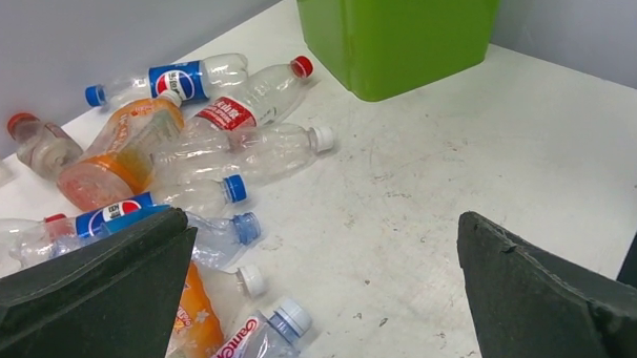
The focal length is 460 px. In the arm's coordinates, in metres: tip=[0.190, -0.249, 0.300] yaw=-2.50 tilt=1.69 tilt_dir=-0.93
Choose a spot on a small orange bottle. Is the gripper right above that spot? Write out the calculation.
Small orange bottle: pixel (108, 176)
Going straight down, the gripper lands: below the image
Offset right in the image ≈ -0.248 m
Offset up in the image ≈ 0.239 m
Image right, in the arm's axes = (cos(yaw), sin(yaw)) = (cos(-2.50), sin(-2.50)) = (-0.801, -0.598)
Image up, in the arm's axes = (-sin(yaw), cos(yaw)) = (0.598, -0.801)
Move = offset right · image right + offset up · image up = -0.248 · (-0.801, -0.598) + 0.239 · (0.598, -0.801) = (0.342, -0.043) m
Goal = tip + move = (0.190, -0.249) + (0.342, -0.043) = (0.532, -0.292) m
Distance to move = √(0.342² + (-0.043)²) = 0.345 m
Lined up (within 0.02 m)? 0.345 ≥ 0.02, so no
